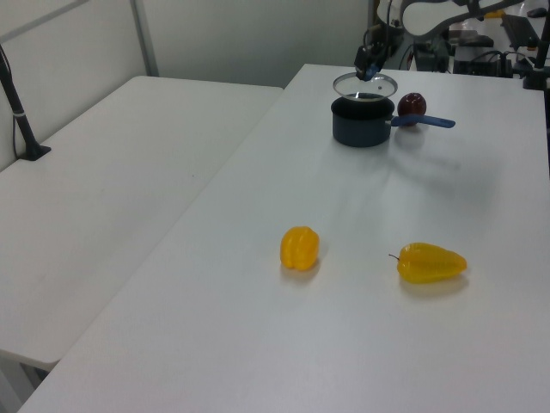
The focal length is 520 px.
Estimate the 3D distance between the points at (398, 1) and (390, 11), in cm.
3.0
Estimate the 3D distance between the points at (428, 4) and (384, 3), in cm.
17.2
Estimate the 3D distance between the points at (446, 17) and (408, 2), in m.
0.09
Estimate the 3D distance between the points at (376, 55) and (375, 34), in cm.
5.6
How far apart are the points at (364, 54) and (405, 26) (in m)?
0.19
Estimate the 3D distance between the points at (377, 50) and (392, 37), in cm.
5.7
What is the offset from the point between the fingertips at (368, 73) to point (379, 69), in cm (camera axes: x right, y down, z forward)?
3.0, -1.2, 0.5
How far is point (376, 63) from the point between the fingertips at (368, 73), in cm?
3.6
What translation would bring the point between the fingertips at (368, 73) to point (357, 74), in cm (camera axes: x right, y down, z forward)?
-3.1, 0.9, -2.9
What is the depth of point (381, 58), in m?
1.35
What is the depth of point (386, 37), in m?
1.23
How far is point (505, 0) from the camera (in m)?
0.95
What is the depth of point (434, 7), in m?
1.02
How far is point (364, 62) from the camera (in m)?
1.28
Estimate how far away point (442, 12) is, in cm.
102.0
